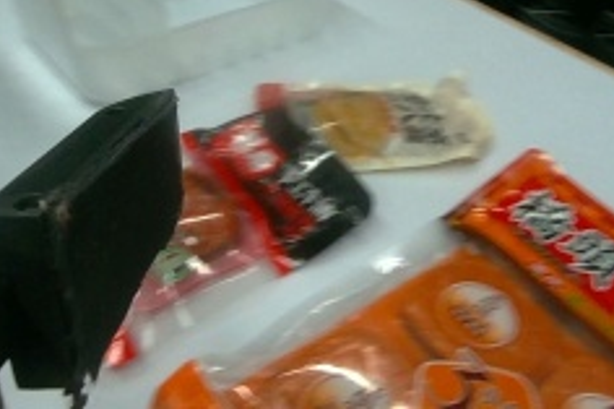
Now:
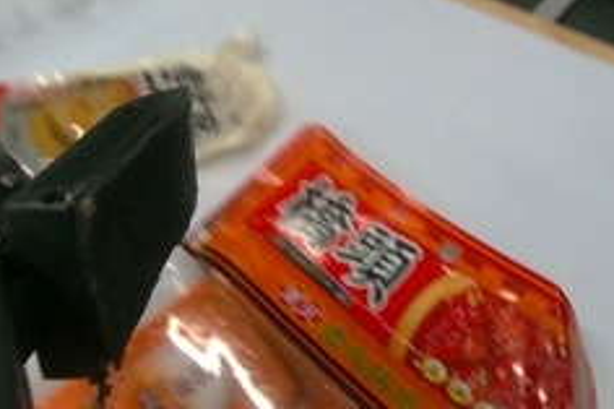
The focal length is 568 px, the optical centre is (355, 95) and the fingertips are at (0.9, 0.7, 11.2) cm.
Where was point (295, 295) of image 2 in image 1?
[541, 268]
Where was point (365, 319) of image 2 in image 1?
[593, 294]
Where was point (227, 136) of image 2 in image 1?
[459, 149]
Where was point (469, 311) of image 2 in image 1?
out of view
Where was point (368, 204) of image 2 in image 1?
[583, 215]
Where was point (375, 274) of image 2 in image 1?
[595, 266]
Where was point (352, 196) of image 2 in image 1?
[571, 207]
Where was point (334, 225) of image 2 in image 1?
[558, 225]
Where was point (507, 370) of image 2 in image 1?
out of view
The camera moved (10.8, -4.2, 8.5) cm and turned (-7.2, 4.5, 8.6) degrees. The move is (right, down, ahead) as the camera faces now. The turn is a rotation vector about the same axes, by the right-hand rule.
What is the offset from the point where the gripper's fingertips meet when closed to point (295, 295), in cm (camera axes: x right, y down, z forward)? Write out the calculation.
In image 1: (541, 268)
Lens distortion: small
With the camera's turn undone = (541, 268) rotated by (7.2, -4.5, -8.6) degrees = (506, 165)
Shift in x = 506 - 295 = 211 px
Pixels from centre = 506 - 355 = 151 px
Depth = (focal length * move right - pixels from centre * move ahead) / shift = (568 * 10.8 - 151 * 8.5) / 211 = (6134.4 - 1283.5) / 211 = 4850.9 / 211 = 23.0 cm
Right of the camera = (x - centre x) * depth / focal length = (295 - 355) * 23.0 / 568 = -2.4 cm
Down from the camera = (y - centre y) * depth / focal length = (295 - 95) * 23.0 / 568 = 8.1 cm
From the fingertips = (right, down, depth) - fingertips = (-2.4, 8.1, 23.0) - (0.9, 0.7, 11.2) = (-3.3, 7.4, 11.8) cm
Between the fingers? no
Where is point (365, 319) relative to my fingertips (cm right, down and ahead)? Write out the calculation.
In image 1: (593, 294)
Lens distortion: small
With the camera's turn undone = (593, 294) rotated by (7.2, -4.5, -8.6) degrees = (556, 181)
Shift in x = 556 - 365 = 191 px
Pixels from centre = 556 - 355 = 201 px
Depth = (focal length * move right - pixels from centre * move ahead) / shift = (568 * 10.8 - 201 * 8.5) / 191 = (6134.4 - 1708.5) / 191 = 4425.9 / 191 = 23.2 cm
Right of the camera = (x - centre x) * depth / focal length = (365 - 355) * 23.2 / 568 = 0.4 cm
Down from the camera = (y - centre y) * depth / focal length = (319 - 95) * 23.2 / 568 = 9.1 cm
From the fingertips = (right, down, depth) - fingertips = (0.4, 9.1, 23.2) - (0.9, 0.7, 11.2) = (-0.5, 8.4, 12.0) cm
Between the fingers? no
